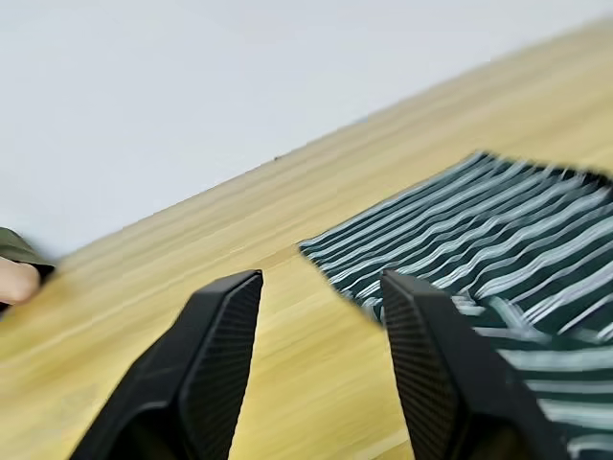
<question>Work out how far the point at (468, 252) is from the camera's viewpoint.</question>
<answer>26.7 centimeters</answer>
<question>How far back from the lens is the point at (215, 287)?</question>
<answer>7.9 centimeters</answer>
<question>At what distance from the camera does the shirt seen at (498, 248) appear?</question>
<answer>25.7 centimeters</answer>
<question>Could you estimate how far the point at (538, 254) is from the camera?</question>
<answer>23.7 centimeters</answer>
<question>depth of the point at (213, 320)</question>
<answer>6.6 centimeters</answer>
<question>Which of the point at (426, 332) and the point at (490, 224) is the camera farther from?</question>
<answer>the point at (490, 224)</answer>
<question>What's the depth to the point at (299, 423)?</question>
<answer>20.1 centimeters</answer>
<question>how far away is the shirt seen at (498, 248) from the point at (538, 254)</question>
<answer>2.9 centimeters</answer>
